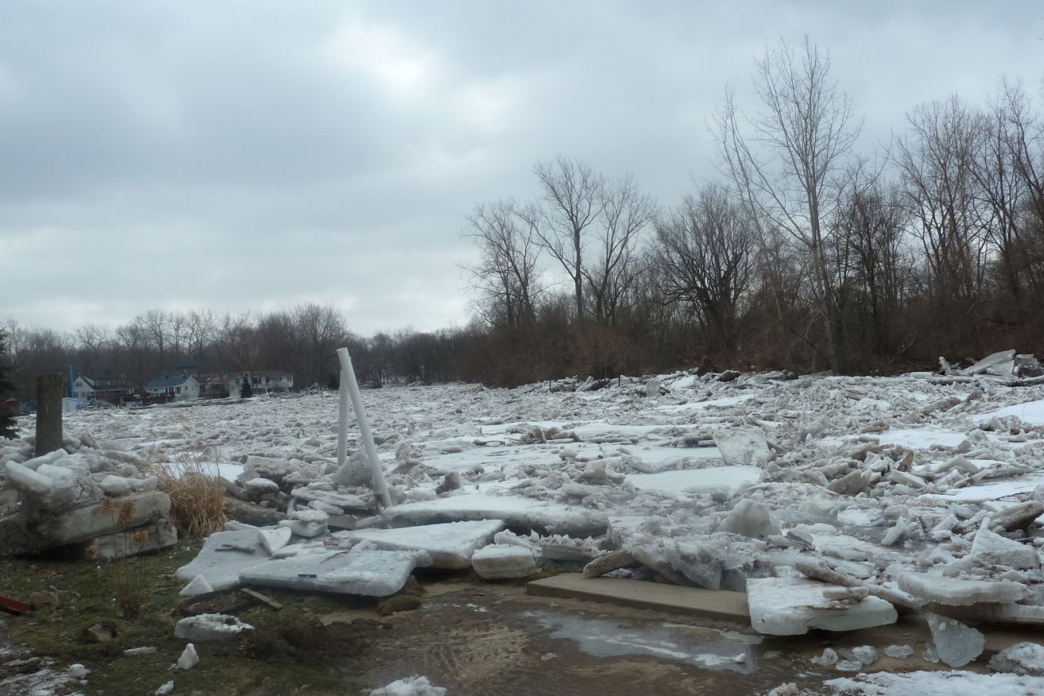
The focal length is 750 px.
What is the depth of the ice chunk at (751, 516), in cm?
460.5
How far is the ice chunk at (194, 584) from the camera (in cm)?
392.9
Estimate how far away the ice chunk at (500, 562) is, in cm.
429.7
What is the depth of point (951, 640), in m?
2.848
